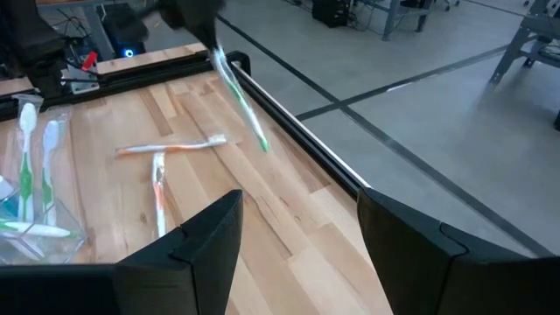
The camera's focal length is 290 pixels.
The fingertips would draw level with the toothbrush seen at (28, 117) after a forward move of 0.21 meters.
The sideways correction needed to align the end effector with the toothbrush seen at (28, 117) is 0.29 meters left.
